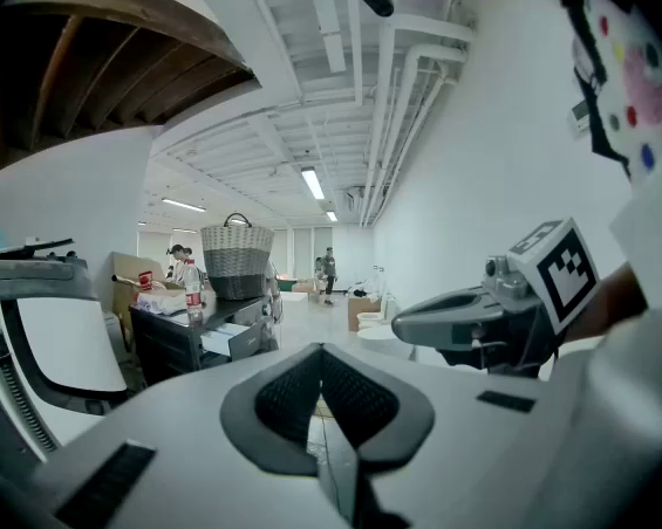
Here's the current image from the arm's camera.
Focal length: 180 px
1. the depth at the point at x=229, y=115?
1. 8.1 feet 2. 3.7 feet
2.
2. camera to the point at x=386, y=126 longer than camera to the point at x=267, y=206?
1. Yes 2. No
2.
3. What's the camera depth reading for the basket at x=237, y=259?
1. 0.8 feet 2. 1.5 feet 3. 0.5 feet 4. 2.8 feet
4.
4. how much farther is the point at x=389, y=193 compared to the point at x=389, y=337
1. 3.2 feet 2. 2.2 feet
1.
